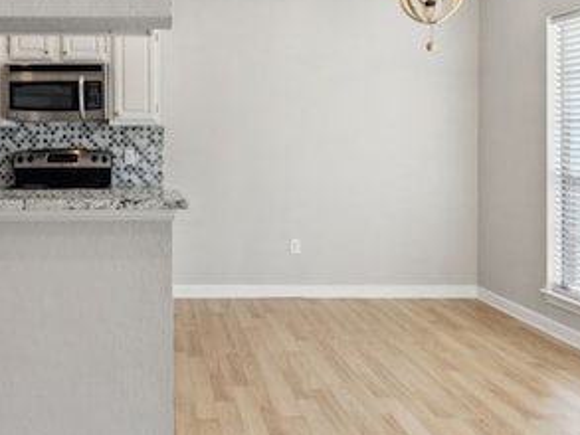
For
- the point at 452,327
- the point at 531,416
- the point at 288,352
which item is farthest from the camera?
the point at 452,327

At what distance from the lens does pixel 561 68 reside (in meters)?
4.55

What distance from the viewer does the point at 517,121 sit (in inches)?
195

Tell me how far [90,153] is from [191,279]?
50.8 inches

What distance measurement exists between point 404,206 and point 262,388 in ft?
8.04

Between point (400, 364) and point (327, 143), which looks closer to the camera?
point (400, 364)

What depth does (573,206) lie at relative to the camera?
14.9ft

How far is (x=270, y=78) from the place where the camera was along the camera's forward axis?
5.08 m

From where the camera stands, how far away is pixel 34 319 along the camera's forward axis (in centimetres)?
210

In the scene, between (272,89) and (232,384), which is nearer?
(232,384)

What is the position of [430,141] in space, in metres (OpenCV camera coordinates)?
(1.06, -0.61, 5.40)

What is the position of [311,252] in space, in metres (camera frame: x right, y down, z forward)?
(0.14, 0.25, 5.31)

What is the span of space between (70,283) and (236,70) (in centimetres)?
322

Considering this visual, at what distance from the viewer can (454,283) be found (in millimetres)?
5574

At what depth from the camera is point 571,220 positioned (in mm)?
4567

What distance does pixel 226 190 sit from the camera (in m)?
5.10

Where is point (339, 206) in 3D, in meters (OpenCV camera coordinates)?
(0.36, -0.10, 5.31)

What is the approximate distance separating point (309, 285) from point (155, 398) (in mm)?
3171

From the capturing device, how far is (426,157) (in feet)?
17.8

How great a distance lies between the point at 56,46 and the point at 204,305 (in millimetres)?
2189

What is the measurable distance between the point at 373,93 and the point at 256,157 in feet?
3.39

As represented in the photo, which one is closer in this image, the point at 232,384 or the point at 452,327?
the point at 232,384

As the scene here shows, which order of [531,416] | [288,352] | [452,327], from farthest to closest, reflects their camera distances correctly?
[452,327] > [288,352] > [531,416]
